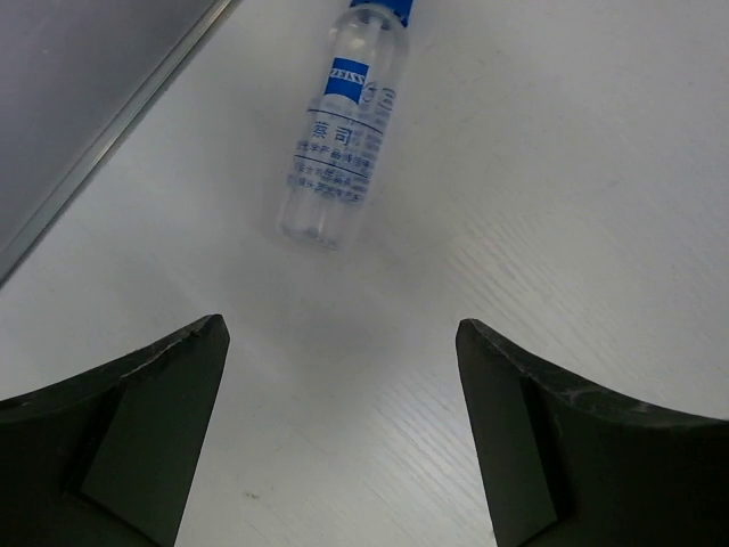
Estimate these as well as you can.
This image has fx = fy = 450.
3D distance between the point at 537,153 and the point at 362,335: 11.0 centimetres
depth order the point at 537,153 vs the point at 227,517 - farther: the point at 227,517
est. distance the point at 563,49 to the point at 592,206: 6.7 centimetres
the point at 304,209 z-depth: 18.2 centimetres
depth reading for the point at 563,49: 18.4 centimetres
